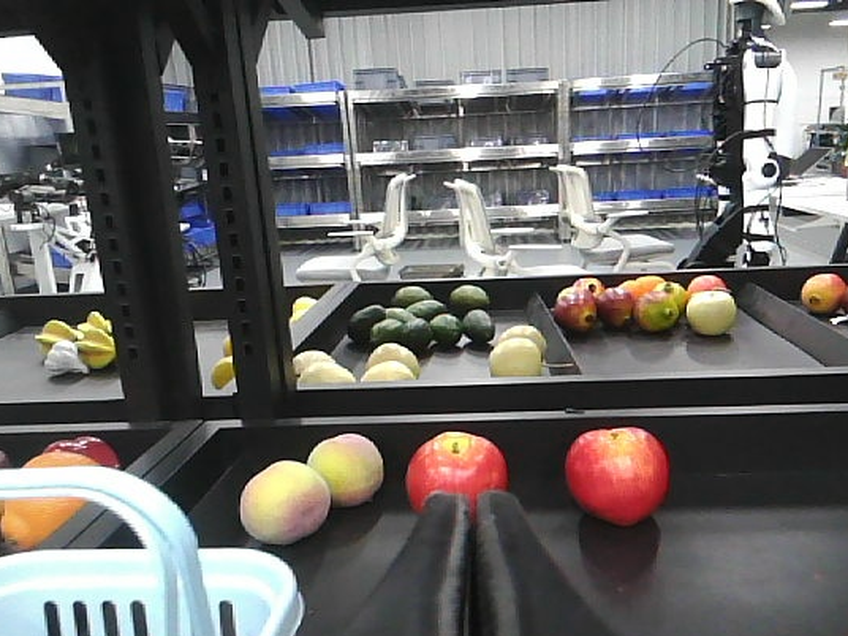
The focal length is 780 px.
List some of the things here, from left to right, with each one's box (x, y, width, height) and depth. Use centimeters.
orange: [0, 451, 98, 100], 72.5 cm
red apple: [44, 435, 76, 33], 84.9 cm
peach: [239, 460, 92, 86], 71.7 cm
peach: [307, 433, 77, 73], 79.7 cm
green avocado: [346, 304, 40, 41], 142.7 cm
red apple: [405, 432, 103, 82], 72.9 cm
red apple: [552, 291, 44, 43], 140.1 cm
red apple: [565, 427, 104, 100], 72.0 cm
red apple: [595, 286, 39, 41], 144.3 cm
orange: [633, 275, 33, 22], 151.1 cm
red apple: [687, 275, 42, 19], 151.7 cm
red apple: [801, 272, 45, 43], 145.6 cm

